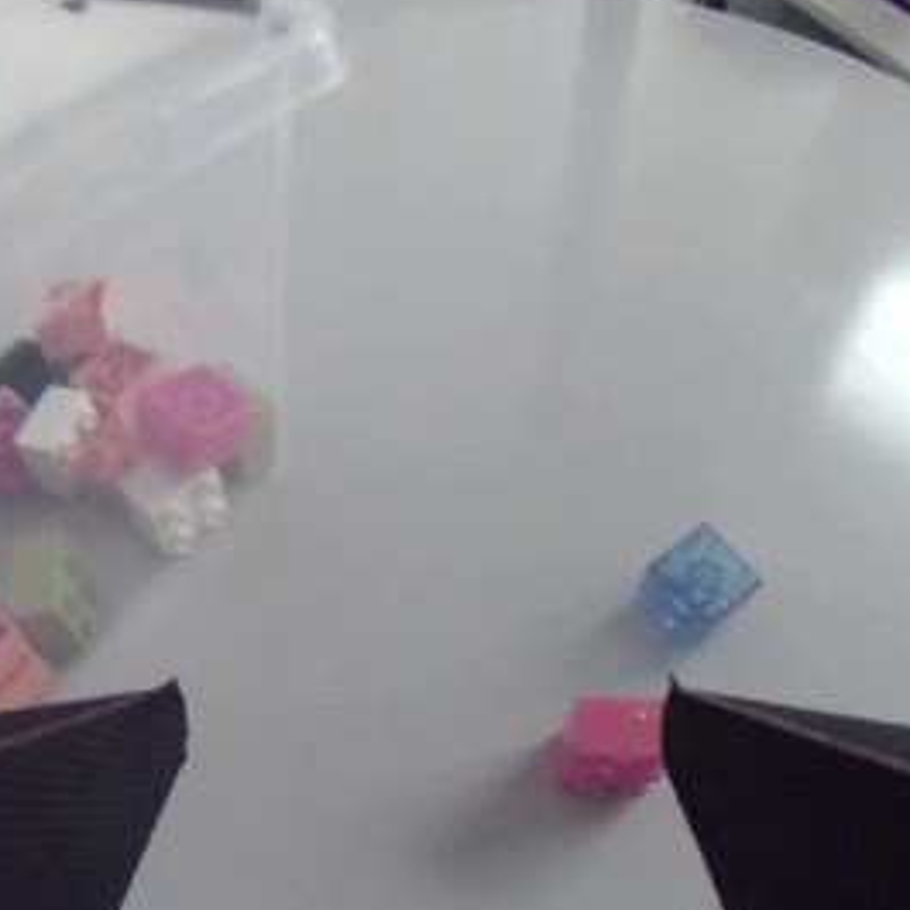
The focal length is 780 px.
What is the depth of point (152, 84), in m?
0.227
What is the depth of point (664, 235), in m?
0.423
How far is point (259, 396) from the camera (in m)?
0.271
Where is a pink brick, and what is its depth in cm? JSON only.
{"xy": [609, 733], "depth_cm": 21.9}
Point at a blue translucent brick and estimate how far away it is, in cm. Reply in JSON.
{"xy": [695, 585], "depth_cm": 26.0}
